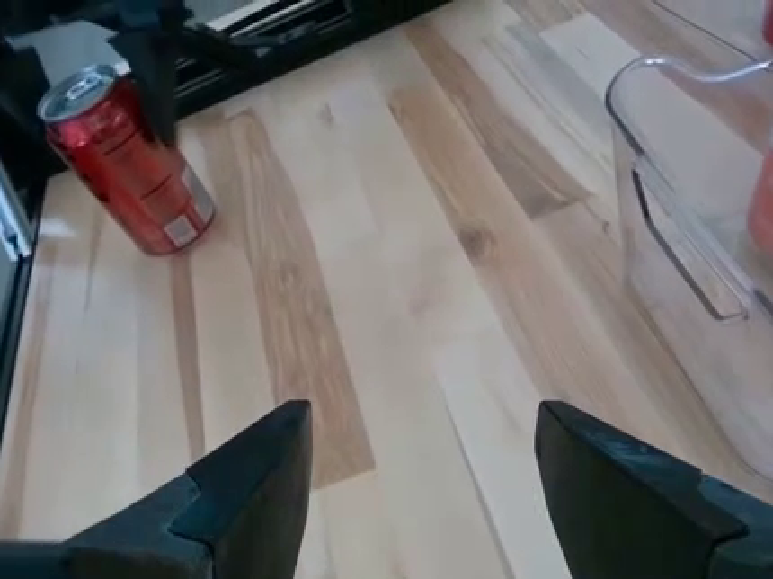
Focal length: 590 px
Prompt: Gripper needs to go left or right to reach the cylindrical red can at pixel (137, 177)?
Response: left

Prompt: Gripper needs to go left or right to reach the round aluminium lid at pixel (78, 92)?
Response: left

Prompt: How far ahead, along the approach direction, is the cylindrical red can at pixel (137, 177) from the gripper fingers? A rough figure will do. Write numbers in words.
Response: twenty-eight centimetres

